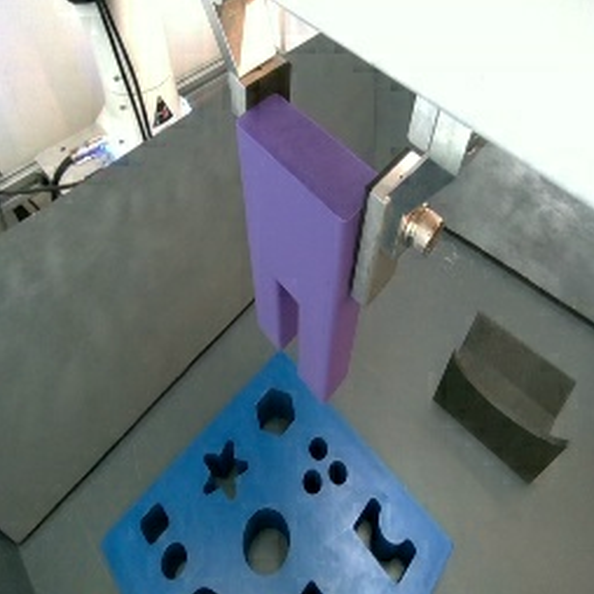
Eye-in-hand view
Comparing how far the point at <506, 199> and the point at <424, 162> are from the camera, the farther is the point at <506, 199>.
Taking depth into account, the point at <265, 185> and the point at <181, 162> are 368 mm apart.
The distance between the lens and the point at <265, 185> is 142 mm.
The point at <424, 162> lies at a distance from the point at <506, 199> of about 549 mm.
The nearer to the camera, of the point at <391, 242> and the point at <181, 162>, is the point at <391, 242>.
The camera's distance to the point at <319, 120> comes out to 598 mm.
